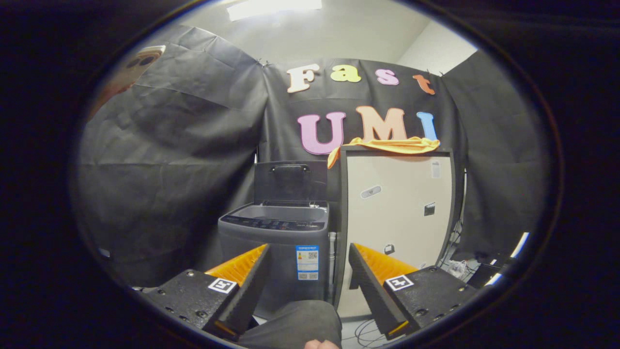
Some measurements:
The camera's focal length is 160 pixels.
I want to know how far the surface at (380, 101) is from the grey top-loading washing machine near (276, 242). Answer in a sentence.
Answer:
I'd say 41.9 inches.
Distance of the taller white cabinet near (399, 208) relative to the surface at (310, 252)? Tell me briefly.
Answer:
Best guess: 10.9 inches.
Can you measure the surface at (369, 178) to the surface at (224, 274)? Tell me briefly.
Answer:
About 15.0 inches.
How far does the surface at (311, 126) sit from the surface at (193, 103)? Tell me briefly.
Answer:
Roughly 28.0 inches.
How far is the grey top-loading washing machine near (276, 242) from me, looking through this camera? Answer in a sentence.
Answer:
I'd estimate 15.4 inches.
I want to know how far the surface at (310, 252) is from the camera. Answer in a sentence.
Answer:
It's 15.3 inches away.
Which one is closer up, the taller white cabinet near (399, 208) or the surface at (227, 197)? Tell me briefly.
Answer:
The taller white cabinet near (399, 208), it seems.
What's the z-distance of the surface at (369, 178) from the camera? Tell me briefly.
Answer:
Approximately 15.4 inches.
